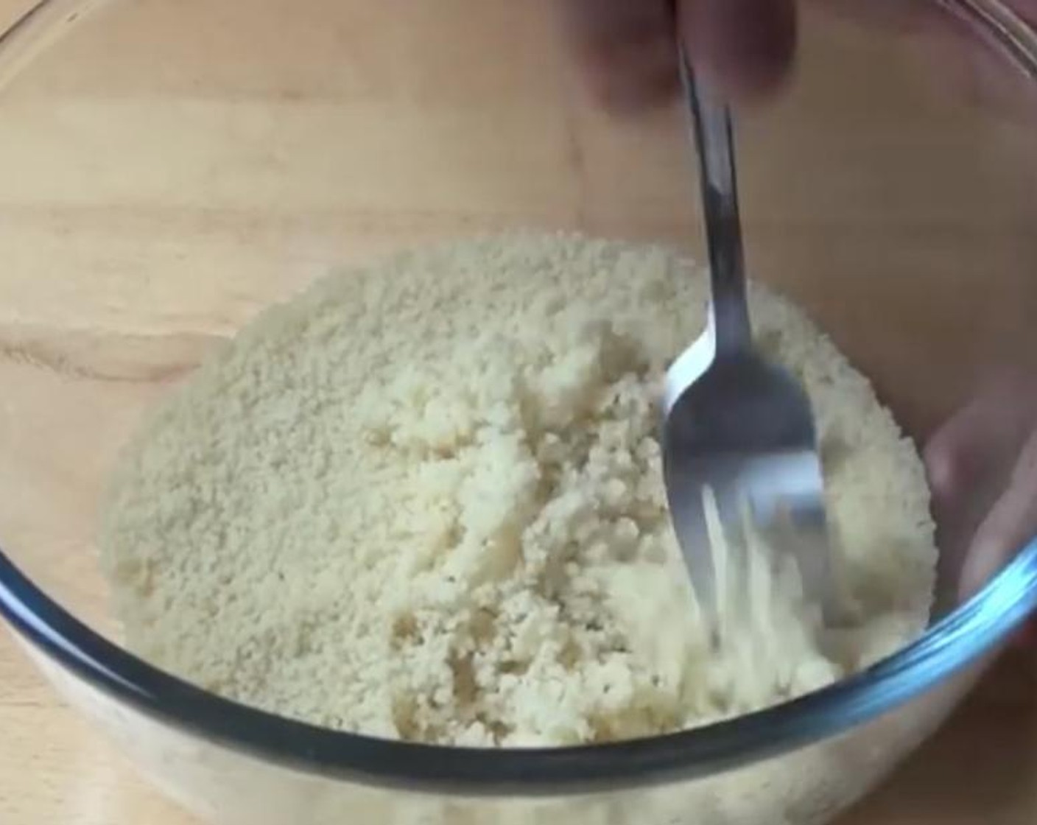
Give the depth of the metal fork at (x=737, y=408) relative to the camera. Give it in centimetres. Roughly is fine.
47 cm
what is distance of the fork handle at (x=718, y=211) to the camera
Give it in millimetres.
471 mm
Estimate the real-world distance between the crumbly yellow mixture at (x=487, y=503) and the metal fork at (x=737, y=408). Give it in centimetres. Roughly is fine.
5 cm
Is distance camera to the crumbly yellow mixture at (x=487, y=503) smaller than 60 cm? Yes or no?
Yes
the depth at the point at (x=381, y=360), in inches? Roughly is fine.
20 in
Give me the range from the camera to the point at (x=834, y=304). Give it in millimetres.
514 mm
